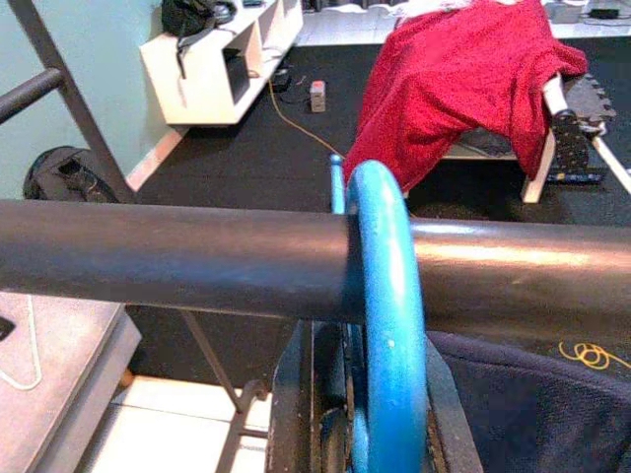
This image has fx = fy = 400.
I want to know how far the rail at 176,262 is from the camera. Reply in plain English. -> From the viewpoint of this photo, the rail at 176,262 is 0.076 metres away.
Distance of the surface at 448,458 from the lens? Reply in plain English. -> The image puts the surface at 448,458 at a depth of 0.066 metres.
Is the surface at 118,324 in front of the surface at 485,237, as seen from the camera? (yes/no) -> No.
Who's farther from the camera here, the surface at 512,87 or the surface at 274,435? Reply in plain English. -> Between the surface at 512,87 and the surface at 274,435, the greater distance from the camera belongs to the surface at 512,87.
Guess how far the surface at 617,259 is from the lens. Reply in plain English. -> From the viewpoint of this photo, the surface at 617,259 is 0.073 metres away.
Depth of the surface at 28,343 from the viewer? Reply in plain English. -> The z-distance from the camera to the surface at 28,343 is 0.746 metres.
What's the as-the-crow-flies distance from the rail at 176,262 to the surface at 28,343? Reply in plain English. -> The 3D distance between the rail at 176,262 and the surface at 28,343 comes to 0.869 metres.
